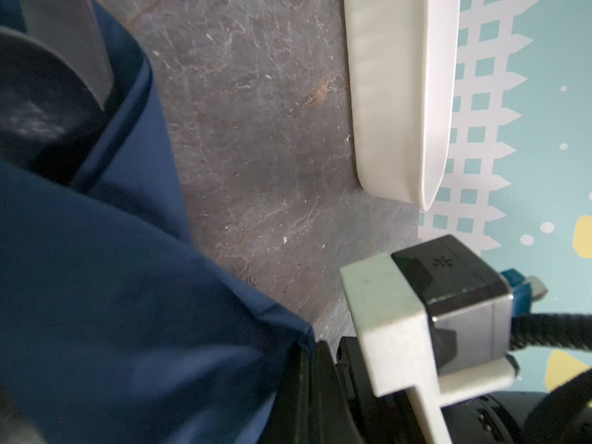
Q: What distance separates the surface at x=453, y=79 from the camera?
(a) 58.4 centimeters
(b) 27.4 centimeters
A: b
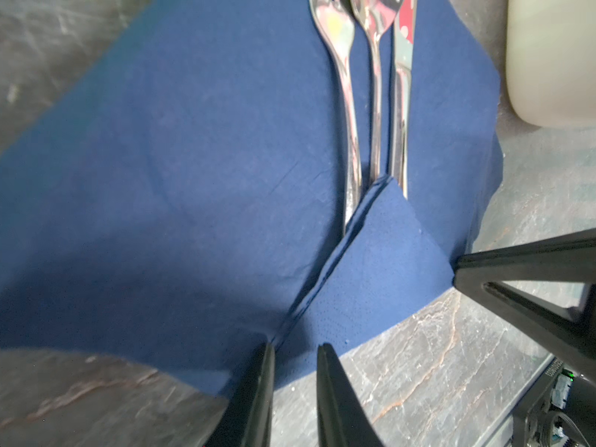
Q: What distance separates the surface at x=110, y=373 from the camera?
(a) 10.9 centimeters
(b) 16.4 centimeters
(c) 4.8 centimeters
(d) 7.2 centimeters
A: d
